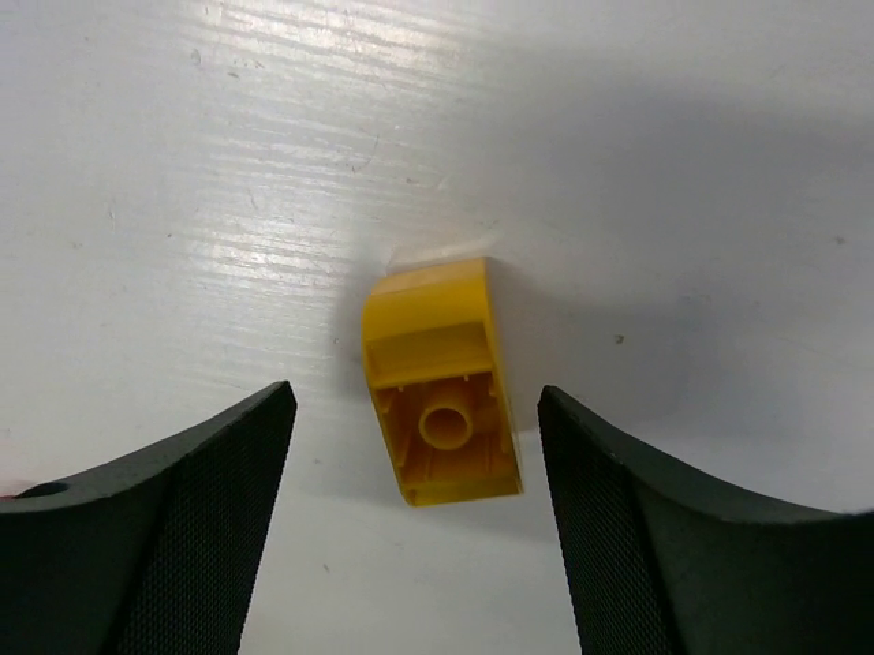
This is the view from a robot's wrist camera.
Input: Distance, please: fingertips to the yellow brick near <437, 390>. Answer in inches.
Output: roughly 0.5 inches
